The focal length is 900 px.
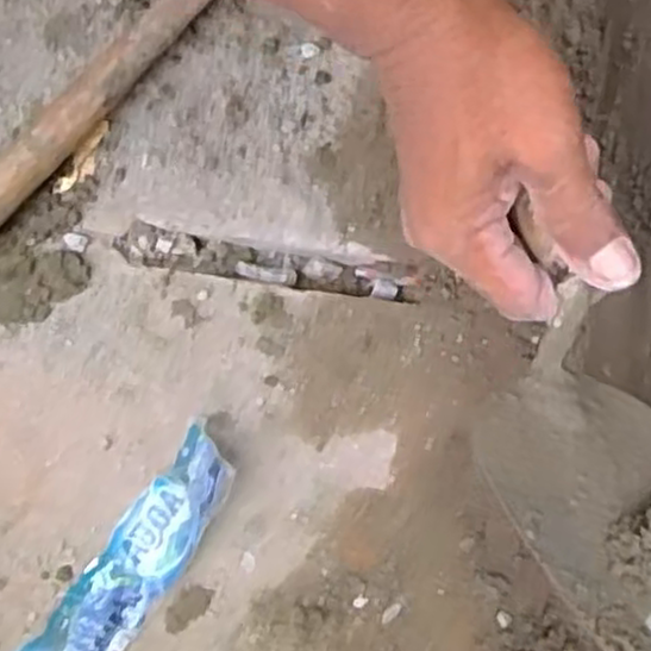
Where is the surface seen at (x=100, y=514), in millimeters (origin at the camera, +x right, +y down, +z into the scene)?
(-117, 98, 471)

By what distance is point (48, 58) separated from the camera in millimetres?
495

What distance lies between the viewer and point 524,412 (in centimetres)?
36.0

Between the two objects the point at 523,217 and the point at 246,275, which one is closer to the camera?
the point at 523,217

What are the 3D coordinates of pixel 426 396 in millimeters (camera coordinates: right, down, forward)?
(55, 39, 502)

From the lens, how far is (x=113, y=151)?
494 millimetres

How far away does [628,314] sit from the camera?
44.9cm

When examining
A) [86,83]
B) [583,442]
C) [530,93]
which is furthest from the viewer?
[86,83]

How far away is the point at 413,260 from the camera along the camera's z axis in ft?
1.690

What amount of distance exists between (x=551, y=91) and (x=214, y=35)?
25.4cm

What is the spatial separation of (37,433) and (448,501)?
22.1 centimetres

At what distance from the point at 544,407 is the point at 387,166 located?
0.206 m

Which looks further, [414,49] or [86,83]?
[86,83]

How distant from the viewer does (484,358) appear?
51.2cm

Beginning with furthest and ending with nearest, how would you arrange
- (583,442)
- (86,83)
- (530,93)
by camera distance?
(86,83), (583,442), (530,93)

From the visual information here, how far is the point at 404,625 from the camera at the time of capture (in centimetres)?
48.2

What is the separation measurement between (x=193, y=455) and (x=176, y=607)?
0.257ft

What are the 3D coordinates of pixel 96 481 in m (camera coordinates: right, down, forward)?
(-0.120, 0.081, 0.474)

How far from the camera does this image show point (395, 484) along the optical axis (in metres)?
0.494

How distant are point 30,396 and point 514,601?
27.8cm

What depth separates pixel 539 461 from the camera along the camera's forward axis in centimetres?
34.7

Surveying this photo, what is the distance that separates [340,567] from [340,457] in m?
0.056

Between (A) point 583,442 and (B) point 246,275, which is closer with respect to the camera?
(A) point 583,442
